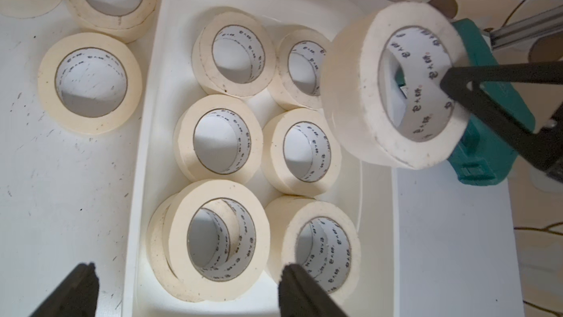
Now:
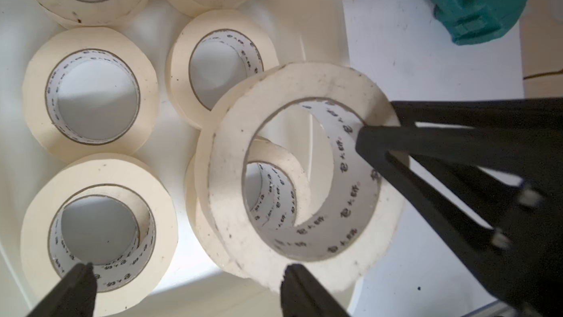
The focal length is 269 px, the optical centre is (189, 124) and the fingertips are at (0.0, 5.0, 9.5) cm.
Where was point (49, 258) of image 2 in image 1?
[185, 242]
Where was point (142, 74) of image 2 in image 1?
[254, 135]
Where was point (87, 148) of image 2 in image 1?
[211, 173]
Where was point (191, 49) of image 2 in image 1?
[287, 129]
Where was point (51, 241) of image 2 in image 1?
[187, 233]
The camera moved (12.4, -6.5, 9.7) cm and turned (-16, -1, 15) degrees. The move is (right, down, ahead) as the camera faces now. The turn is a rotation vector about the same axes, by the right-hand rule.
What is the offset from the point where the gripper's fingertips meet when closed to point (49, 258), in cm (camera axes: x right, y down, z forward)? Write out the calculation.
Match in image 1: (185, 242)
Lens distortion: small
With the camera's turn undone = (185, 242) rotated by (16, 1, -15) degrees = (209, 158)
Parallax in x = 209 − 49 = 160 px
Pixels from centre = 209 − 189 = 20 px
Depth = (focal length × move right − pixels from centre × move ahead) ÷ parallax = (269 × 12.4 − 20 × 9.7) ÷ 160 = (3335.6 − 194) ÷ 160 = 3141.6 ÷ 160 = 19.6 cm
Right of the camera ≈ -10.2 cm
Down from the camera ≈ 9.2 cm
From the fingertips = (right, down, depth) − fingertips = (-10.2, 9.2, 19.6) − (0.0, 5.0, 9.5) = (-10.2, 4.2, 10.1) cm
Between the fingers? no
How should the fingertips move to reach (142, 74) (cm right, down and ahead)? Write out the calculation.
Match in image 1: (254, 135)
Lens distortion: small
With the camera's turn undone = (254, 135) rotated by (16, 1, -15) degrees = (252, 40)
Parallax in x = 252 − 142 = 110 px
Pixels from centre = 252 − 189 = 63 px
Depth = (focal length × move right − pixels from centre × move ahead) ÷ parallax = (269 × 12.4 − 63 × 9.7) ÷ 110 = (3335.6 − 611.1) ÷ 110 = 2724.5 ÷ 110 = 24.8 cm
Right of the camera ≈ -4.3 cm
Down from the camera ≈ -4.3 cm
From the fingertips = (right, down, depth) − fingertips = (-4.3, -4.3, 24.8) − (0.0, 5.0, 9.5) = (-4.3, -9.3, 15.3) cm
Between the fingers? no
